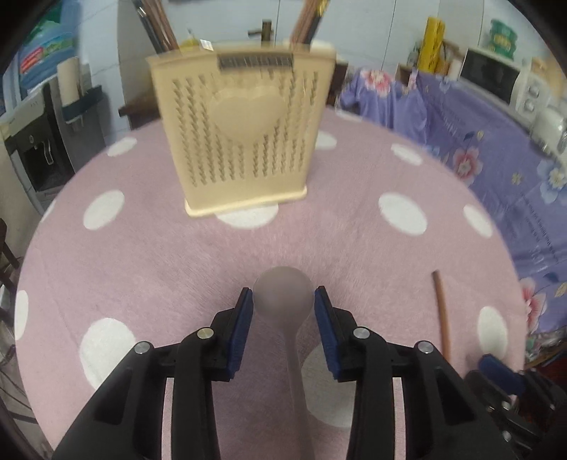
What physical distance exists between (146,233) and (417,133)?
3.095 feet

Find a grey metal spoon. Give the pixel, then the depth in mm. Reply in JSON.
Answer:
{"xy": [283, 294], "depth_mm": 120}

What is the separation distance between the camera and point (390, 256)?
193 mm

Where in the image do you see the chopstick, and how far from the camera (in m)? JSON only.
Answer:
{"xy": [442, 311], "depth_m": 0.154}

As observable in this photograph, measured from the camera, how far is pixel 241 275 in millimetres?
169

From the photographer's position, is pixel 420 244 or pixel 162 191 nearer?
pixel 420 244

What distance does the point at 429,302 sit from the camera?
6.40 inches

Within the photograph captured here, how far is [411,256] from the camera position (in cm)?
19.5

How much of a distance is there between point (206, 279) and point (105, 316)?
0.331ft

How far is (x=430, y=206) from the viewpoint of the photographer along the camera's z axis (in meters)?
0.25

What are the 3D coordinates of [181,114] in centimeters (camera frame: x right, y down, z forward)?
(-7.3, -8.8, 12.5)

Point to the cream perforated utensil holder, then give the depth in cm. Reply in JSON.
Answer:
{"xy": [244, 142], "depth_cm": 16.2}

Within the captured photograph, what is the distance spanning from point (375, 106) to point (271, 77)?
25.48 inches

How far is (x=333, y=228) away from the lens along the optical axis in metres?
0.21

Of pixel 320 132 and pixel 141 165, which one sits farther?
pixel 320 132

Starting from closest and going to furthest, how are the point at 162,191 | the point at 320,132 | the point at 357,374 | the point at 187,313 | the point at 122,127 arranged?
the point at 357,374
the point at 187,313
the point at 162,191
the point at 320,132
the point at 122,127

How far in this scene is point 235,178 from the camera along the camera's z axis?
0.623 feet

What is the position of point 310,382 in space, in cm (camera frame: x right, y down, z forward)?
(1.8, 9.6, 12.1)

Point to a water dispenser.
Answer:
(46, 142)

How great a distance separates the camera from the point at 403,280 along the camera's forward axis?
176 mm

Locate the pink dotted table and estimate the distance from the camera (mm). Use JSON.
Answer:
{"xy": [141, 248], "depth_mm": 176}

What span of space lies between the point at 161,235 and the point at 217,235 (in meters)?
0.06
